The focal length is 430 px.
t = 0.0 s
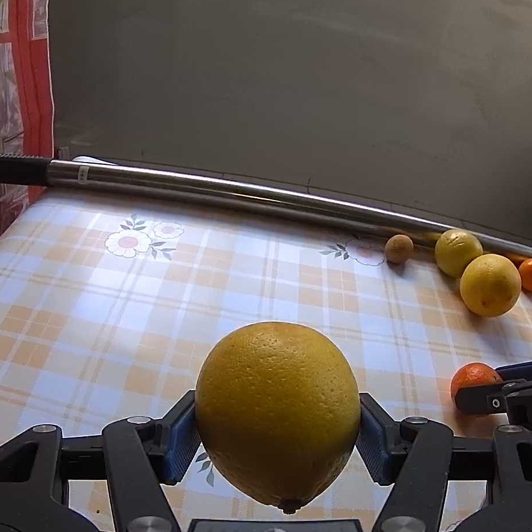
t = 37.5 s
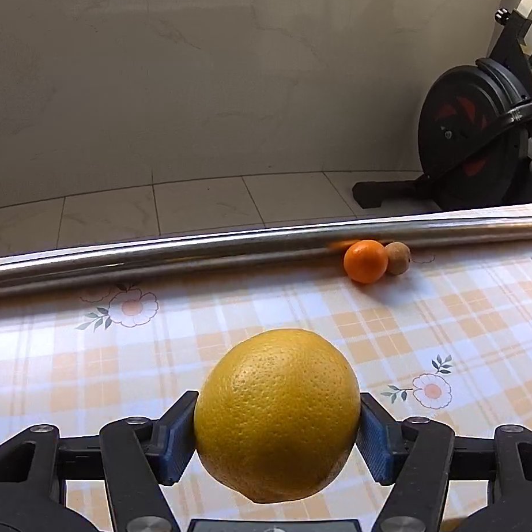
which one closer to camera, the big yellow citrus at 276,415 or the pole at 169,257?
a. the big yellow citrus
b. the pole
a. the big yellow citrus
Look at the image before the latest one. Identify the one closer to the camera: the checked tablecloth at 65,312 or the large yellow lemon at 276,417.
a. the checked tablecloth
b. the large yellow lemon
b. the large yellow lemon
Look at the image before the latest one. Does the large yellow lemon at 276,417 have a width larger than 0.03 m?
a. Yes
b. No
a. Yes
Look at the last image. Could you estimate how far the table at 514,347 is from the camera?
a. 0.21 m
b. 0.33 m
b. 0.33 m
